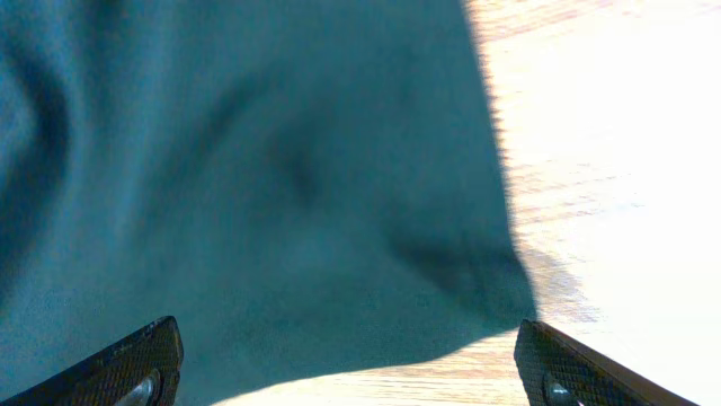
Aiming the tool tip at the cloth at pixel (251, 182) without moving forward requires 0.052 meters left and 0.006 meters up.
